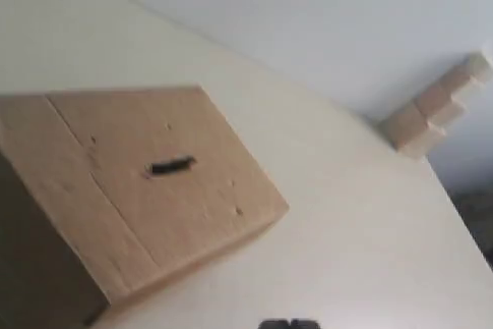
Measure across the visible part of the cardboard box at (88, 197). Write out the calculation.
Physical size ~ 12.7 cm
Opposite edges: (27, 95), (144, 291)
Size in the image = sqrt((144 - 27)**2 + (291 - 95)**2) = 228 px
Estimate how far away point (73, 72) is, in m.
0.481
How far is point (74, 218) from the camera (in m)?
0.250
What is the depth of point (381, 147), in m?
0.946
